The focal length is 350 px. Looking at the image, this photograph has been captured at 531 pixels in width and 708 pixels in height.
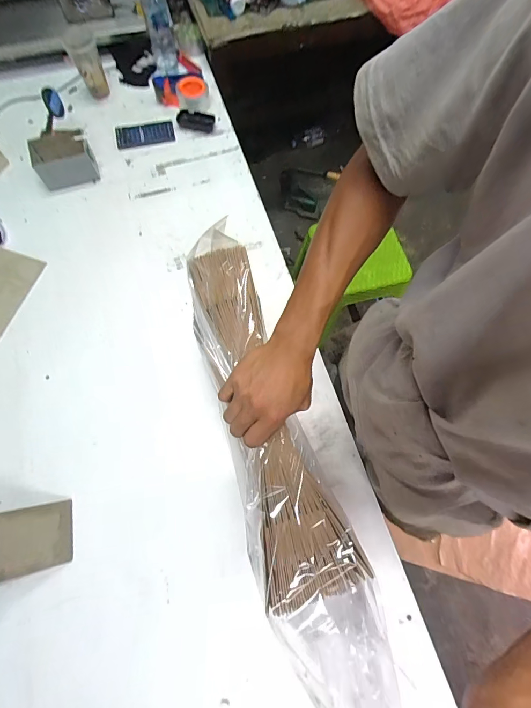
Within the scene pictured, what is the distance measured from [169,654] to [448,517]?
532 millimetres

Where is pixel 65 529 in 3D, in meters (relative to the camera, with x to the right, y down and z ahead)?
(-0.378, 0.331, 0.653)

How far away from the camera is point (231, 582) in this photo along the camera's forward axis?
65.5cm

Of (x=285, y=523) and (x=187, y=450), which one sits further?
(x=187, y=450)

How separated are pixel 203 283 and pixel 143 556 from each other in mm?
548

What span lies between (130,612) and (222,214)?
2.924 feet

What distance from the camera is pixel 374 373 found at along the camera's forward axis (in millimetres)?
531

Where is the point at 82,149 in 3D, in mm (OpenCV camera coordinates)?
(-476, -532, 902)

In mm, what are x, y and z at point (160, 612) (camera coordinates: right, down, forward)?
(-190, 469, 628)

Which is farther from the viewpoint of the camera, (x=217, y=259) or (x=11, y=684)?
(x=11, y=684)

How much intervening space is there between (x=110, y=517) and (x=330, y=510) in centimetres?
51.9

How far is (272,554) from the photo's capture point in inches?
14.34

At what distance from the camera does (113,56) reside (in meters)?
1.084

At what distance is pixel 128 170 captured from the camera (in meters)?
0.956

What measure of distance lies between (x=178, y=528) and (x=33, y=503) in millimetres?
291

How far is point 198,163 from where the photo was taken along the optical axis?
96.9 centimetres

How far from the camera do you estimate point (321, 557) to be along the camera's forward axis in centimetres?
36.1

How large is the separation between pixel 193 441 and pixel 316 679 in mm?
504

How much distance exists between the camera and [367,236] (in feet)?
1.251

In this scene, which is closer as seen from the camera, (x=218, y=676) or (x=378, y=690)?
(x=378, y=690)

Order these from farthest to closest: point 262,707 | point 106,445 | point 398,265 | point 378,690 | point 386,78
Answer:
point 398,265 > point 106,445 > point 262,707 > point 378,690 > point 386,78

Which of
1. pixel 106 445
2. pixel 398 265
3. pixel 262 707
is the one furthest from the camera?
pixel 398 265

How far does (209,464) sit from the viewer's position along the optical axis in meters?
0.783
